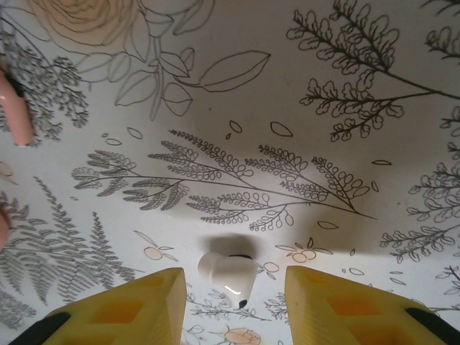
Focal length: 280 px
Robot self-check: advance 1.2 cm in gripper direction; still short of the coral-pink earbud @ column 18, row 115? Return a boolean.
true

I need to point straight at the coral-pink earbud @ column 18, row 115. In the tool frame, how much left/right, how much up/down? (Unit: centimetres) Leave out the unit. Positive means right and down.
-7.5, -4.9

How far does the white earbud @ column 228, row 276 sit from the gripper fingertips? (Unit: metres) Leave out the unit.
0.008

